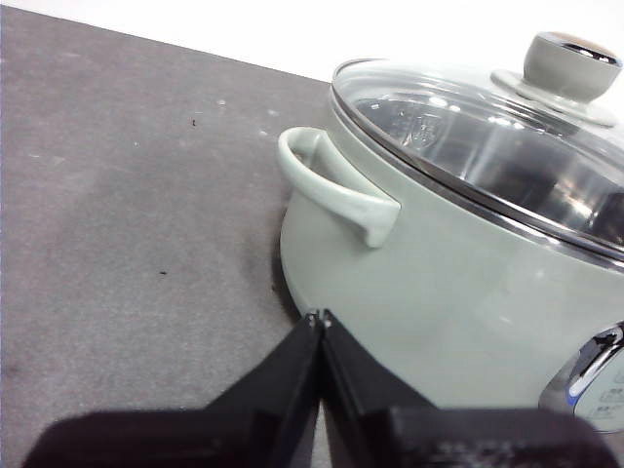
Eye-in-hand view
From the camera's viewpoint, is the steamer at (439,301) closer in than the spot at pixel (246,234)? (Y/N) Y
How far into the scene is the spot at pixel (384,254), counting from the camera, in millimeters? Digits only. 218
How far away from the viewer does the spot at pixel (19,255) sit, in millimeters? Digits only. 268
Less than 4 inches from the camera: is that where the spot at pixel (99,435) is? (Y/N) Y
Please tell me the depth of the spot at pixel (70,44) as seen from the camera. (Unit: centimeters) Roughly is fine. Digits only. 57
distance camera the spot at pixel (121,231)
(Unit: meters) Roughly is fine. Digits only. 0.31
